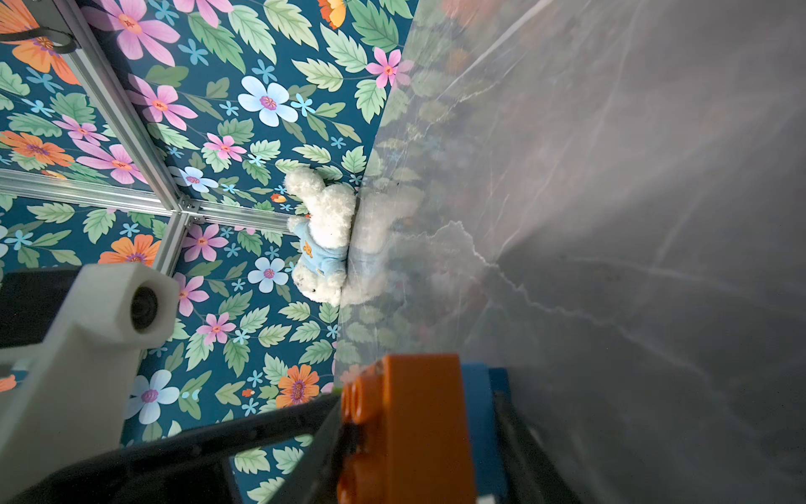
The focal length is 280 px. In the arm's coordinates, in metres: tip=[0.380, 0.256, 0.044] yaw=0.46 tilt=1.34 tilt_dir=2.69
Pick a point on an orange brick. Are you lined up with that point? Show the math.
Orange brick: at (409, 428)
Spot straight below the gripper: (502, 404)
Gap right in the picture: about 0.030 m (measured parallel to the ground, though from here the point appears left of the landing spot)
Gap up in the picture: about -0.002 m
Picture right, in the arm's axes = (cos(yaw), sin(yaw)) = (cos(0.46), sin(0.46)) = (0.896, 0.444)
Picture up, in the arm's axes = (-sin(yaw), cos(yaw)) = (-0.444, 0.896)
Move = gap right * picture right + gap up * picture up = 0.030 * (0.896, 0.444) + (-0.002) * (-0.444, 0.896) = (0.028, 0.012) m
New position = tip + move = (0.380, 0.256) + (0.028, 0.012) = (0.408, 0.268) m
Length of the move = sqrt(0.028^2 + 0.012^2) = 0.030 m
Lined up (within 0.02 m)? 0.030 >= 0.02, so no
